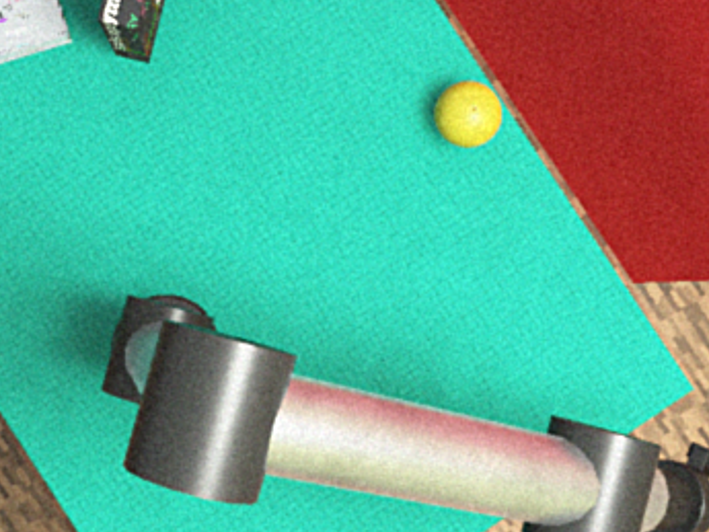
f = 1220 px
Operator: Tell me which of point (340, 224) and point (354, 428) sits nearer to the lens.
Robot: Looking at point (340, 224) and point (354, 428), the camera sits closer to point (354, 428).
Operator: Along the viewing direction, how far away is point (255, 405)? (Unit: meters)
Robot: From the viewpoint of this photo, point (255, 405) is 0.71 metres away.
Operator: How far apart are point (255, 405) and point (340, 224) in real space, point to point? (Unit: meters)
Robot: In the real scene, point (255, 405) and point (340, 224) are separated by 0.60 metres, point to point.
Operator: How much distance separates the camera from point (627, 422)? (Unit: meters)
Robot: The camera depth at point (627, 422) is 1.32 metres.
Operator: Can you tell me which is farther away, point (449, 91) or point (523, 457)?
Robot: Of point (449, 91) and point (523, 457), the more remote from the camera is point (449, 91).
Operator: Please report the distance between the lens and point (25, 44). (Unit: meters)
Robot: The picture puts point (25, 44) at a depth of 1.24 metres.
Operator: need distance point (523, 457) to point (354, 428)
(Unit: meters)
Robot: From point (523, 457) to point (354, 428) it is 0.15 metres.
